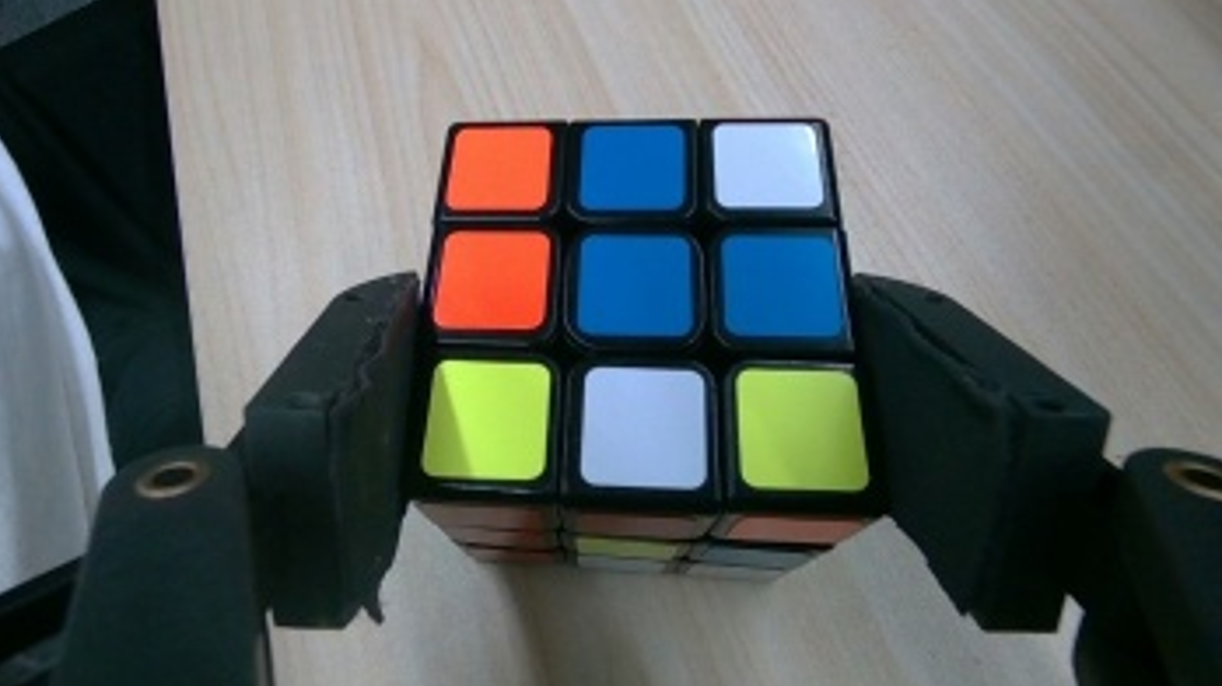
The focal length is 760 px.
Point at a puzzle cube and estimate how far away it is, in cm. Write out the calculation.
Location: (639, 316)
Opposite edges: (421, 348), (852, 348)
Apparent size = 852 - 421 = 431 px
Physical size ≈ 4.7 cm
Distance = focal length · physical size / apparent size = 760 · 4.7 / 431 = 8.3 cm
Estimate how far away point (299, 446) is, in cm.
6.4
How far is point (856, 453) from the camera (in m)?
0.08
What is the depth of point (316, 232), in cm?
17.4
